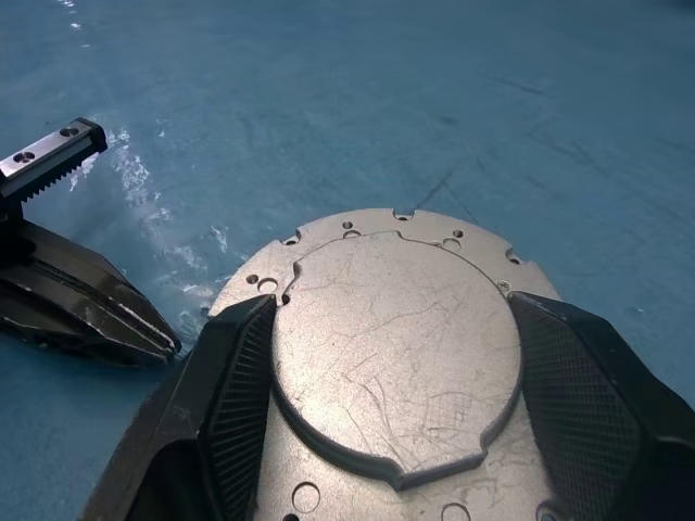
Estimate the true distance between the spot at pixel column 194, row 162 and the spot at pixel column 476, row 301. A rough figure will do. 17 cm.
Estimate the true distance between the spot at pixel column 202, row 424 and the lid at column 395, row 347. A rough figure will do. 5 cm.
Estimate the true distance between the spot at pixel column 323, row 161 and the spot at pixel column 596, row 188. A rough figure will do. 14 cm.
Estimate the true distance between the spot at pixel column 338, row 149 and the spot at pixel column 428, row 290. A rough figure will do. 14 cm.
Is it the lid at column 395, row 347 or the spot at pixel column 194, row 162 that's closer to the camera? The lid at column 395, row 347.
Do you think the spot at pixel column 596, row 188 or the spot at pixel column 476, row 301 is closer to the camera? The spot at pixel column 476, row 301.
